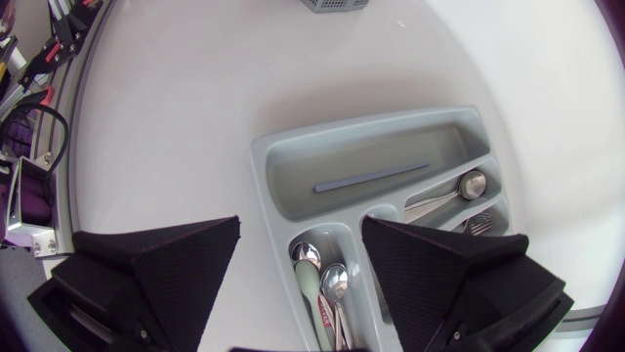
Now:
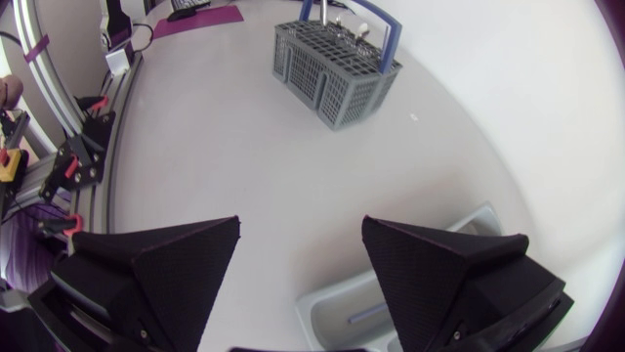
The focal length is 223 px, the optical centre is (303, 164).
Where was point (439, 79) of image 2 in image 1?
[433, 9]
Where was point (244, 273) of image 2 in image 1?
[200, 120]
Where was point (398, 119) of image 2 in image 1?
[384, 20]
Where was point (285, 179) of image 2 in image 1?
[259, 40]
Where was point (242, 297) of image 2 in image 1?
[194, 146]
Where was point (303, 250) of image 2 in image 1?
[267, 101]
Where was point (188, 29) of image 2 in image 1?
out of view
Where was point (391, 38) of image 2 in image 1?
out of view
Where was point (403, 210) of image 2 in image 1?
[381, 89]
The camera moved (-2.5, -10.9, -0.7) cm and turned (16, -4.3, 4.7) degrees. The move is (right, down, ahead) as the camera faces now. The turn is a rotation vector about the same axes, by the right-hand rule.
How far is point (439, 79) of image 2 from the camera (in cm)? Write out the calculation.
Match in image 1: (433, 9)
Lens distortion: too large to triangulate
Estimated depth ~ 61.6 cm
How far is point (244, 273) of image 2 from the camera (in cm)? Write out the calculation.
Match in image 1: (200, 120)
Lens distortion: too large to triangulate
Estimated depth ~ 24.3 cm
